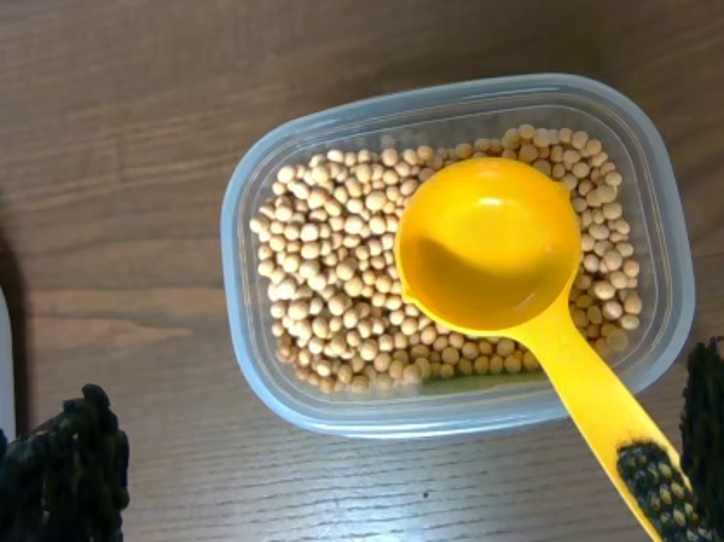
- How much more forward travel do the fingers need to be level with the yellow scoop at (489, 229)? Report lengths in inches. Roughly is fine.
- 5 inches
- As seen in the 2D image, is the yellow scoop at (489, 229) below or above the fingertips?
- above
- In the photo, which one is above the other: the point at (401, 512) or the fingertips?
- the fingertips
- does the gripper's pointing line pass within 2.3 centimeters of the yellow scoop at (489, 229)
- no
